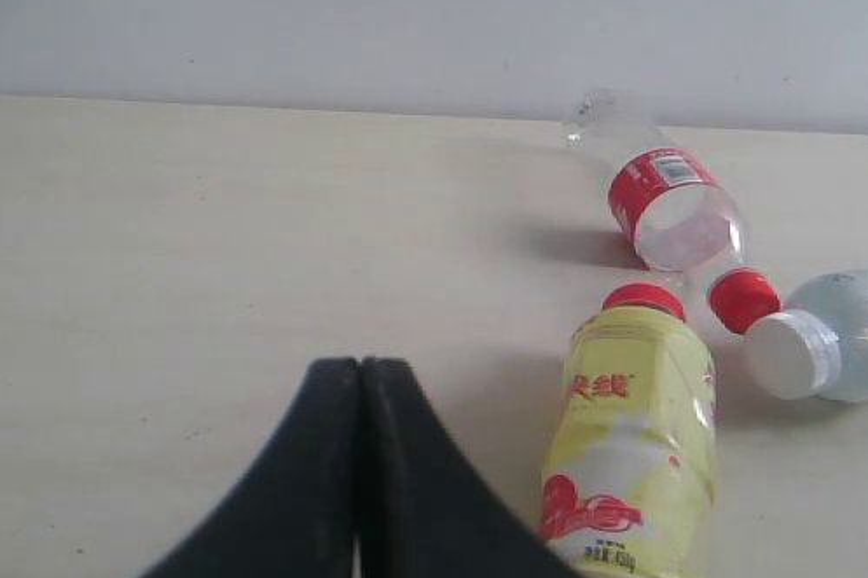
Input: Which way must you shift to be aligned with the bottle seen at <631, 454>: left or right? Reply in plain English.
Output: Right for the bottle seen at <631, 454>.
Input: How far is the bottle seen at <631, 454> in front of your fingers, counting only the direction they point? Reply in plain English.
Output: Around 15.8 cm to go.
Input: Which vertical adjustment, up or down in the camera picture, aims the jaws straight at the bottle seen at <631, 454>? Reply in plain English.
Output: Down, in its own frame.
